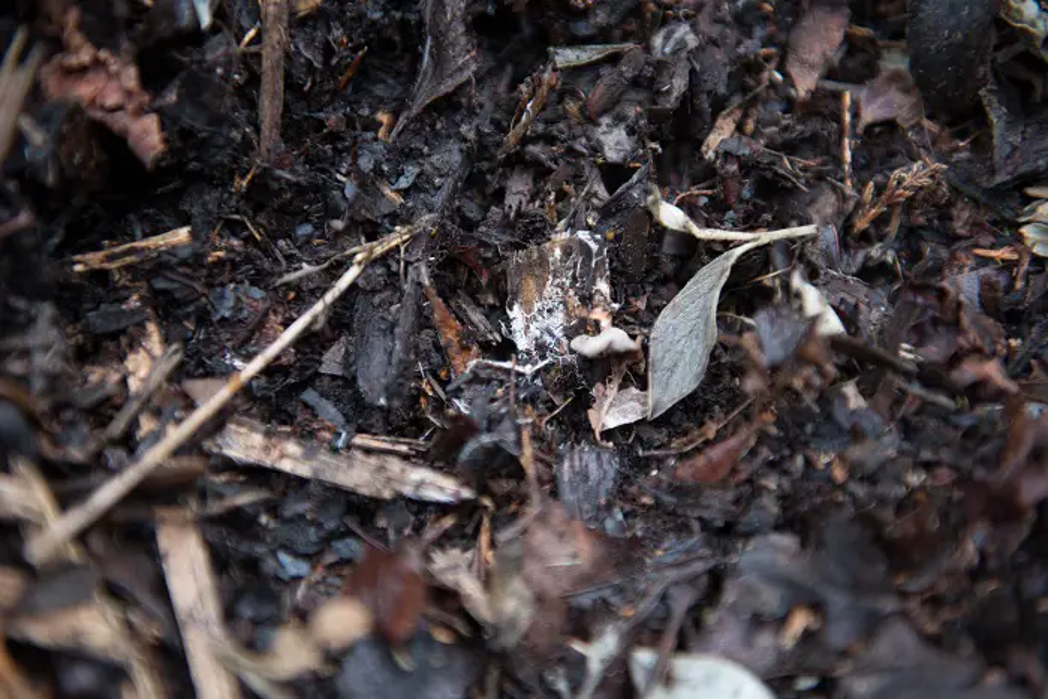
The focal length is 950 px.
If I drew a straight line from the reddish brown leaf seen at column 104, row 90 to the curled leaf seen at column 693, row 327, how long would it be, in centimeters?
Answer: 14 cm
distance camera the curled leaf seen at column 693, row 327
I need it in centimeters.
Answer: 23 cm
